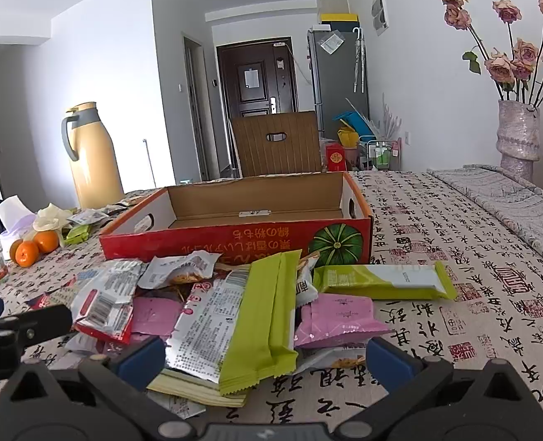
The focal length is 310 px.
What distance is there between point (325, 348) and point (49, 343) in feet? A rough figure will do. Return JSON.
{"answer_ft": 1}
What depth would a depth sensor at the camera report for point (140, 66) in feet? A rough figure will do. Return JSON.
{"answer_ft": 8}
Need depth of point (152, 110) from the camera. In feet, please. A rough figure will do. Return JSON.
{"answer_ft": 9}
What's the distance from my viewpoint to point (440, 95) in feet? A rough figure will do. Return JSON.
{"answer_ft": 4}
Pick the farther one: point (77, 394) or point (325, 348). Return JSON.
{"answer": "point (325, 348)"}
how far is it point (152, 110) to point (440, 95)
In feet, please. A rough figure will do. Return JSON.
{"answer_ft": 8}
